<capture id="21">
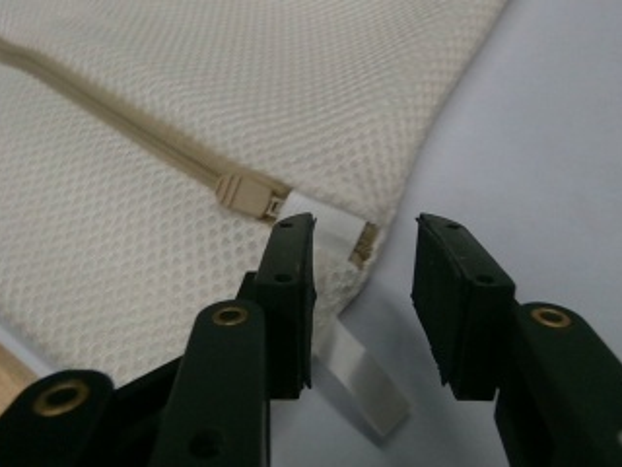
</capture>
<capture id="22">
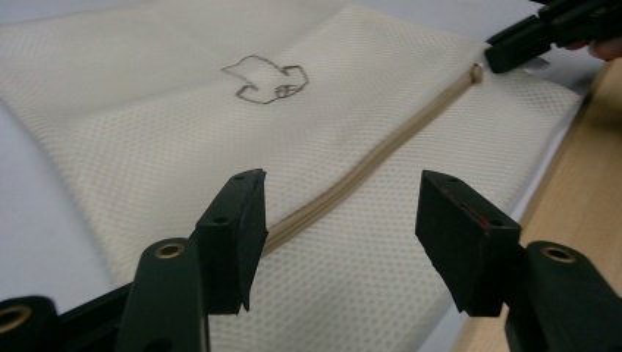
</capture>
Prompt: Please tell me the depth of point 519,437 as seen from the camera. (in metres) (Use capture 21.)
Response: About 0.063 m

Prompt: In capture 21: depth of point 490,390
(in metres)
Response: About 0.074 m

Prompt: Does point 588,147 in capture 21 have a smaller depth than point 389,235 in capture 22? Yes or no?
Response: Yes

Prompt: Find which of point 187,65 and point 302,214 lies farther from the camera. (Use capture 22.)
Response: Point 187,65

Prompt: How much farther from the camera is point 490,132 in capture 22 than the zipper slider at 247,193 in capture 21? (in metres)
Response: 0.106 m

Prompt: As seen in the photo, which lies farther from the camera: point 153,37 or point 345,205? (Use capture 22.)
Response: Point 153,37

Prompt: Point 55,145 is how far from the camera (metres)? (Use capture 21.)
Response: About 0.165 m

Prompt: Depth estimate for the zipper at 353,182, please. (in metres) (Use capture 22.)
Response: About 0.189 m

